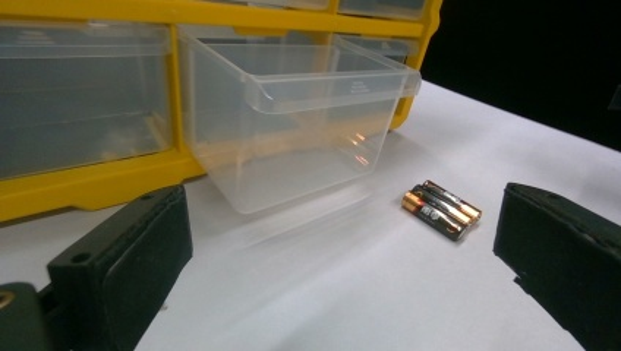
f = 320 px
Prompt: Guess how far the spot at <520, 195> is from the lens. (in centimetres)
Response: 8.0

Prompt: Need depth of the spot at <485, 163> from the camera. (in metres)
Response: 0.351

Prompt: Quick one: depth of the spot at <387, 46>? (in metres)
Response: 0.294

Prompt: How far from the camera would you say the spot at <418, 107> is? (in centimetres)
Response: 47.4

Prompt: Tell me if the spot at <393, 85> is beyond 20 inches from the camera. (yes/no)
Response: no

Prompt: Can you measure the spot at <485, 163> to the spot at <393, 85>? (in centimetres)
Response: 22.4

